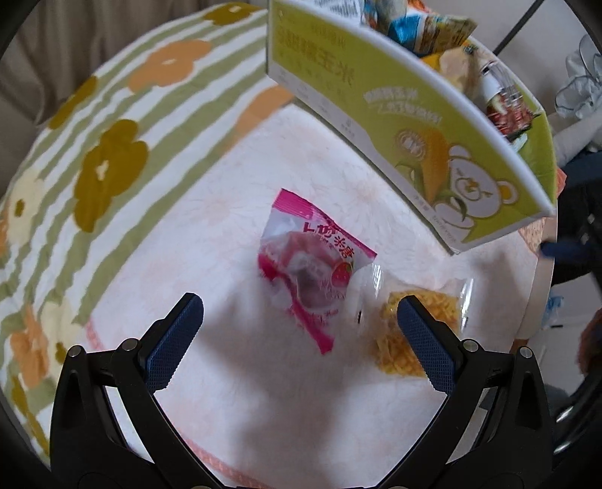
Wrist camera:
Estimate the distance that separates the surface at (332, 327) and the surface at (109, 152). 61.4 cm.
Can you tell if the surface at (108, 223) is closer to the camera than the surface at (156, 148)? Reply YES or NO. YES.
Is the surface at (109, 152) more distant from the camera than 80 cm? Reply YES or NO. NO.
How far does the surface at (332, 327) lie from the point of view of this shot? 13.4 cm.
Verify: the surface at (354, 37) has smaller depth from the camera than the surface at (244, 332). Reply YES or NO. YES.
